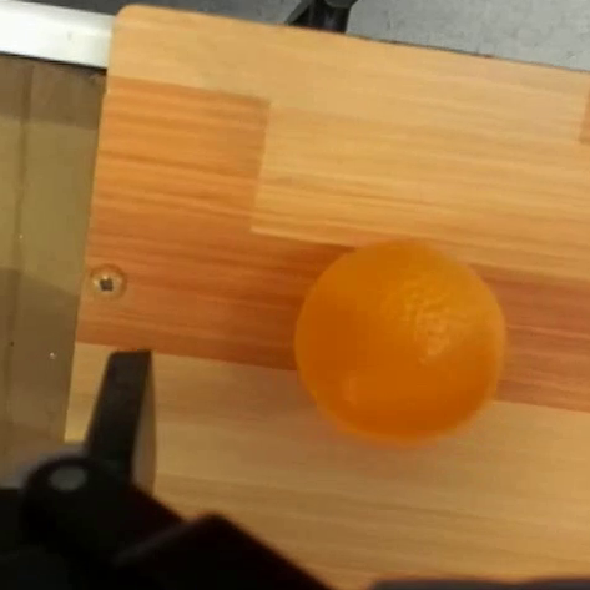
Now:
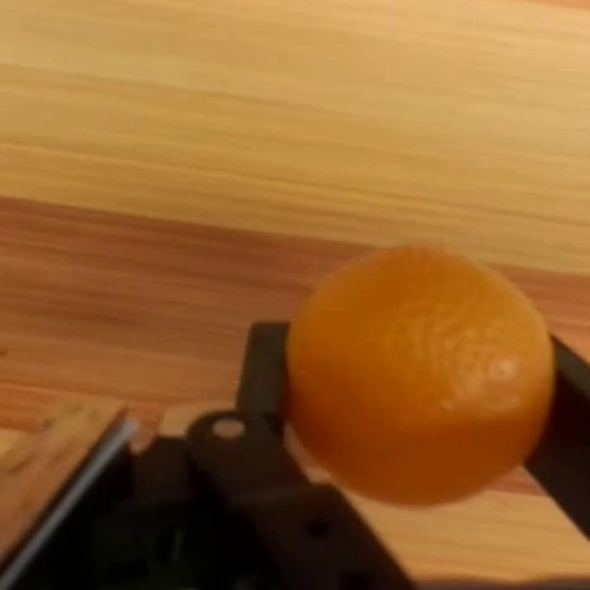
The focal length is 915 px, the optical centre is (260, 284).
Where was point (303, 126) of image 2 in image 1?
[464, 530]
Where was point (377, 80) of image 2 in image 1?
[534, 491]
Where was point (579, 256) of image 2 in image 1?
out of view
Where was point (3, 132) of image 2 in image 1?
hidden
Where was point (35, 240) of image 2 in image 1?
out of view
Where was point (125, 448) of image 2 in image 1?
on the gripper
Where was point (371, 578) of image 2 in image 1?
on the gripper
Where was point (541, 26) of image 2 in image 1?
out of view
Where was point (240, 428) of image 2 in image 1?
on the gripper
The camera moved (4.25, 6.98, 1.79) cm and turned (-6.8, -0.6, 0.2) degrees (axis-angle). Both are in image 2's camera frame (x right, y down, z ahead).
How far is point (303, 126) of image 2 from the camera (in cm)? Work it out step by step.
Same point in image 1: (464, 530)
Lens distortion: small
Without the rotation = (464, 530) rotated by (6.8, 0.6, -0.2) degrees = (470, 416)
Disparity in y = 416 - 126 = 290 px
Pixels from centre = 416 - 284 = 132 px
Depth = (focal length · move down - pixels from centre · move ahead) / disparity = (915 · 6.98 - 132 · 1.79) / 290 = (6386.7 - 236.28) / 290 = 6150.42 / 290 = 21.2 cm
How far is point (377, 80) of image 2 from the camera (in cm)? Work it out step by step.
Same point in image 1: (534, 491)
Lens distortion: small
Without the rotation = (534, 491) rotated by (6.8, 0.6, -0.2) degrees = (540, 379)
Disparity in y = 379 - 80 = 299 px
Pixels from centre = 379 - 284 = 95 px
Depth = (focal length · move down - pixels from centre · move ahead) / disparity = (915 · 6.98 - 95 · 1.79) / 299 = (6386.7 - 170.05) / 299 = 6216.65 / 299 = 20.8 cm
